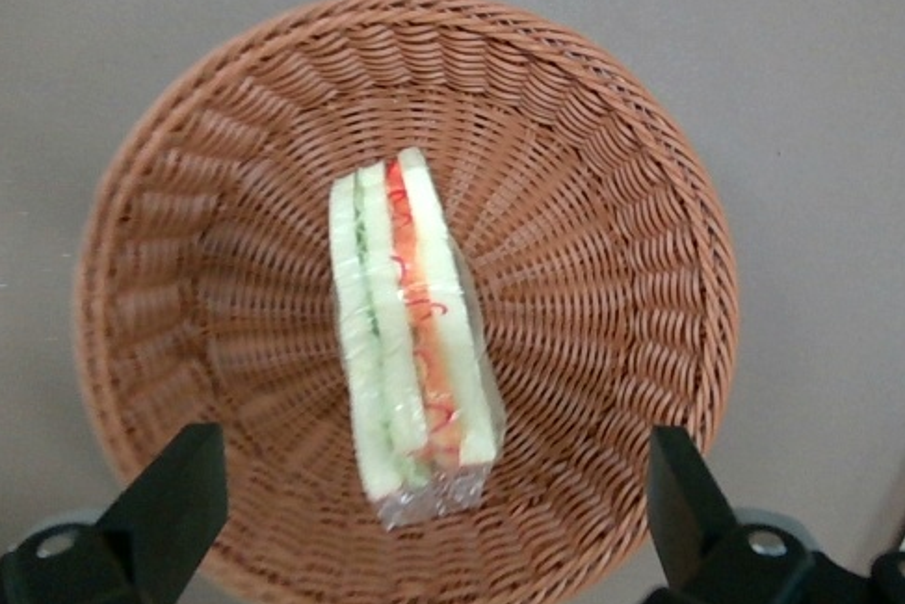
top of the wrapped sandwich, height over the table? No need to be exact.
13 centimeters
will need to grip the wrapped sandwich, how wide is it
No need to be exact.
5 centimeters
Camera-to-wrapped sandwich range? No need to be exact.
25 centimeters
